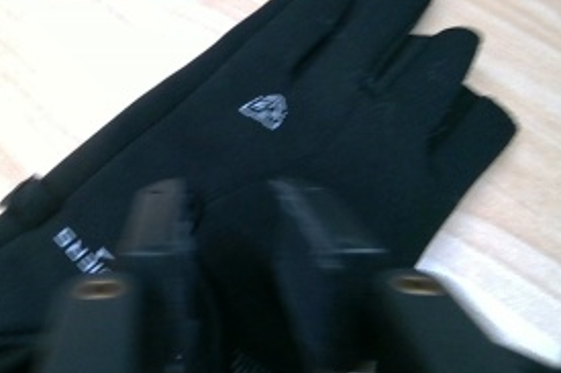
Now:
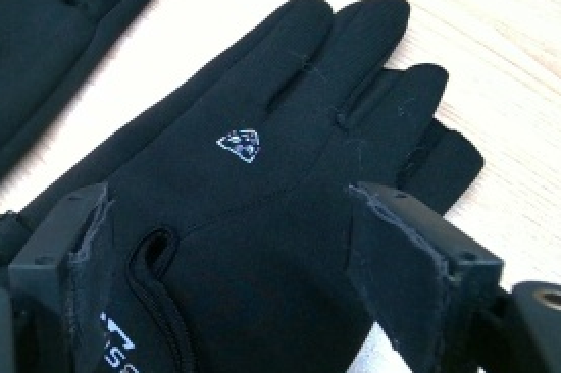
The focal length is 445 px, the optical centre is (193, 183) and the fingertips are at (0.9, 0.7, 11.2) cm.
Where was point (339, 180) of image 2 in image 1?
[367, 145]
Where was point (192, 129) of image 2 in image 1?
[216, 96]
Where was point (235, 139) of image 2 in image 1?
[260, 105]
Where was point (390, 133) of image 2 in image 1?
[421, 97]
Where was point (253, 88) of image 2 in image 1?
[278, 55]
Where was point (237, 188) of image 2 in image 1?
[262, 154]
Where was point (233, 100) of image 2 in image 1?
[257, 67]
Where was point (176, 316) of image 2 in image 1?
[203, 280]
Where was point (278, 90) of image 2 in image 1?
[304, 56]
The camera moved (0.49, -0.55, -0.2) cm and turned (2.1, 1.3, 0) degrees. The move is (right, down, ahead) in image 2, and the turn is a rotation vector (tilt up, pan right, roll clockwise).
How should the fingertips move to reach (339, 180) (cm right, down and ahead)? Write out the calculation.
Match in image 1: (367, 145)
Lens distortion: small
With the camera's turn undone = (367, 145) rotated by (-2.1, -1.3, 0) degrees = (355, 162)
Shift in y = 162 - 180 = -18 px
Pixels from centre = 162 - 183 = -21 px
Depth = (focal length * move down - pixels from centre * move ahead) / shift = (445 * (-0.55) - (-21) * (-0.2)) / (-18) = (-244.75 - 4.2) / (-18) = -248.95 / (-18) = 13.8 cm
Right of the camera = (x - centre x) * depth / focal length = (339 - 193) * 13.8 / 445 = 4.5 cm
Down from the camera = (y - centre y) * depth / focal length = (180 - 183) * 13.8 / 445 = -0.1 cm
From the fingertips = (right, down, depth) - fingertips = (4.5, -0.1, 13.8) - (0.9, 0.7, 11.2) = (3.6, -0.8, 2.6) cm
Is that point where the fingertips would close? no
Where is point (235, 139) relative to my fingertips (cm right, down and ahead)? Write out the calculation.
Match in image 1: (260, 105)
Lens distortion: small
With the camera's turn undone = (260, 105) rotated by (-2.1, -1.3, 0) degrees = (249, 122)
Shift in y = 122 - 139 = -17 px
Pixels from centre = 122 - 183 = -61 px
Depth = (focal length * move down - pixels from centre * move ahead) / shift = (445 * (-0.55) - (-61) * (-0.2)) / (-17) = (-244.75 - 12.2) / (-17) = -256.95 / (-17) = 15.1 cm
Right of the camera = (x - centre x) * depth / focal length = (235 - 193) * 15.1 / 445 = 1.4 cm
Down from the camera = (y - centre y) * depth / focal length = (139 - 183) * 15.1 / 445 = -1.5 cm
From the fingertips = (right, down, depth) - fingertips = (1.4, -1.5, 15.1) - (0.9, 0.7, 11.2) = (0.5, -2.2, 3.9) cm
Is that point where the fingertips would close? no
